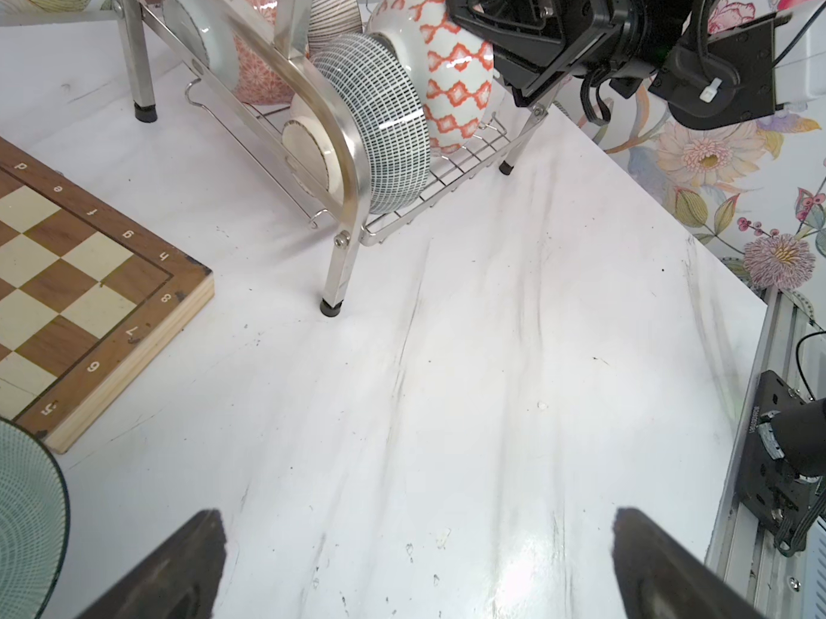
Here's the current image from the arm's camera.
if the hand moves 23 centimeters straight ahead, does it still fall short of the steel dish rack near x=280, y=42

no

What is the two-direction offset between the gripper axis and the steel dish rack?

left: 6.8 centimeters / up: 10.7 centimeters

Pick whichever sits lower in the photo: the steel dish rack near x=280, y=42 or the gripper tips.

the gripper tips

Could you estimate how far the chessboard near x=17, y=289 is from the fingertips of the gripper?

26.1 centimeters

